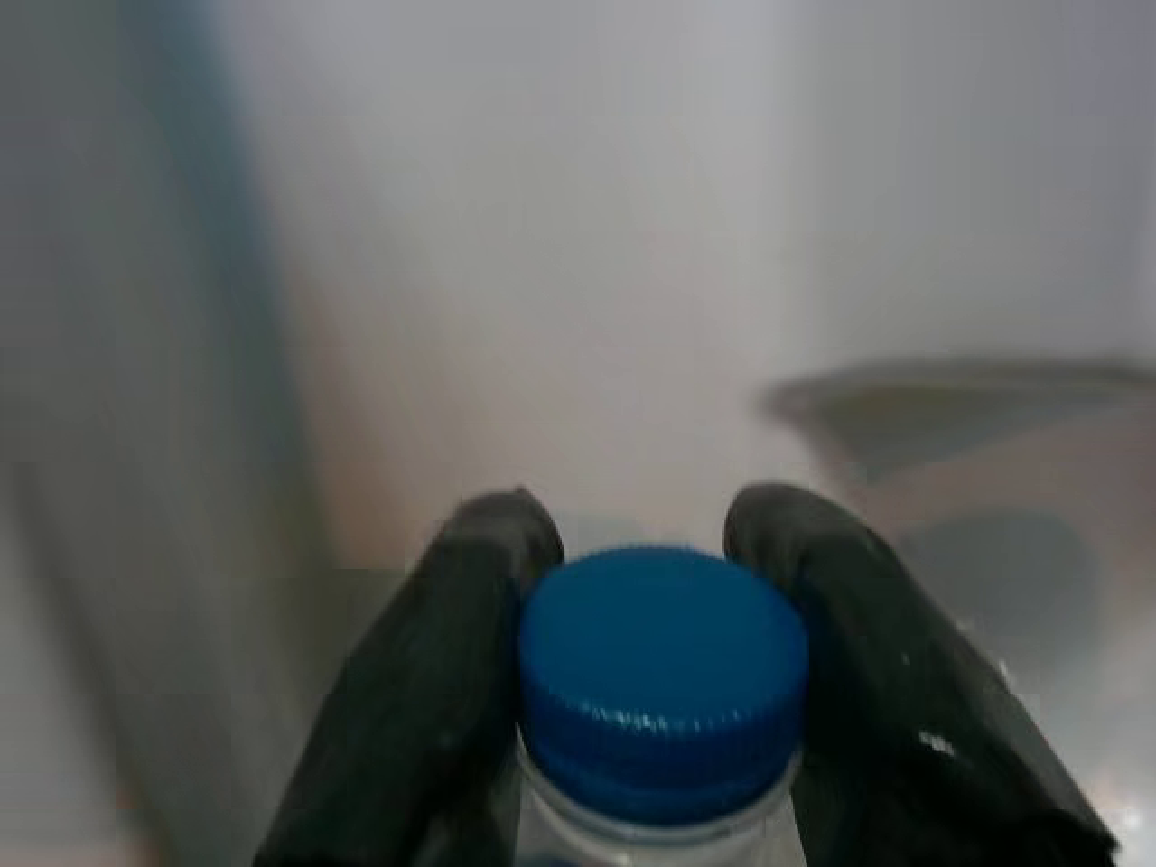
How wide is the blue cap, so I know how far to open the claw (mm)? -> 25
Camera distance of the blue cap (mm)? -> 66
